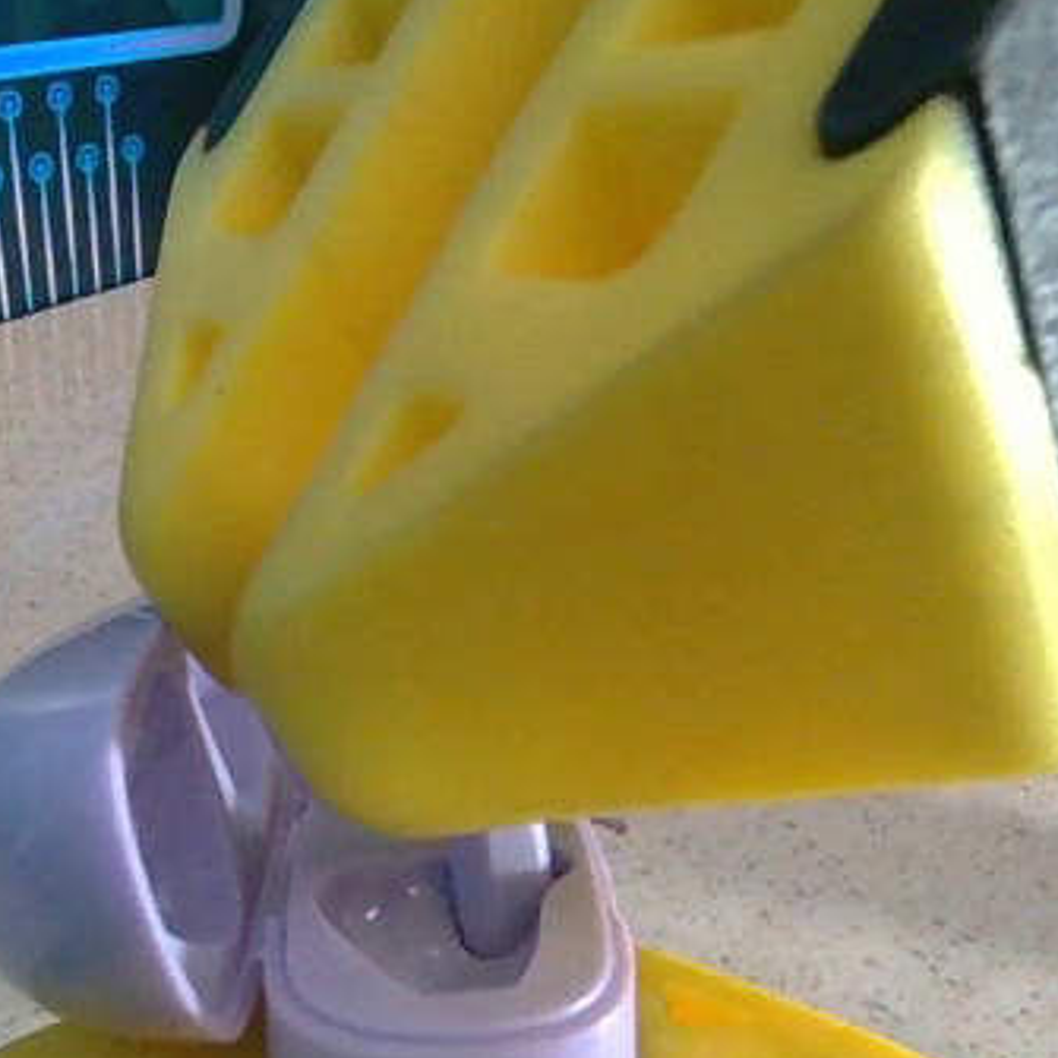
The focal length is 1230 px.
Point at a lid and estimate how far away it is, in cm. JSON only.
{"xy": [112, 794], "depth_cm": 5.7}
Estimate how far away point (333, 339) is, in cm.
7.1
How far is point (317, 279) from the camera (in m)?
0.07
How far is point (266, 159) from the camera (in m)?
0.08
